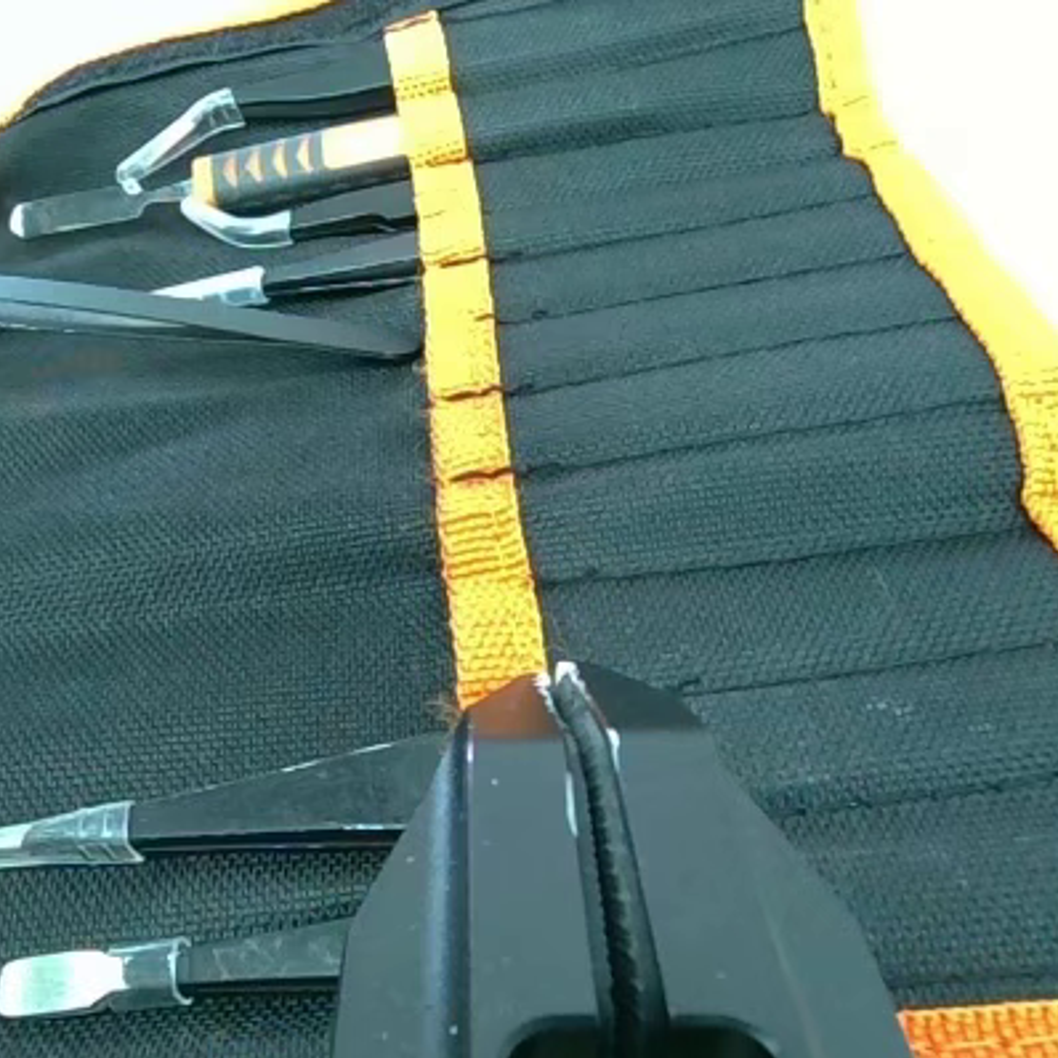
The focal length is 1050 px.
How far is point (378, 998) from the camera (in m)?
0.06
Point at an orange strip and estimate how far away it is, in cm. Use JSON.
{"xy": [490, 596], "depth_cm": 12.2}
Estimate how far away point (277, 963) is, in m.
0.10
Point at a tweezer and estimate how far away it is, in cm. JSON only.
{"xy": [354, 86], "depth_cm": 19.1}
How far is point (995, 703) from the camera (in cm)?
10.8
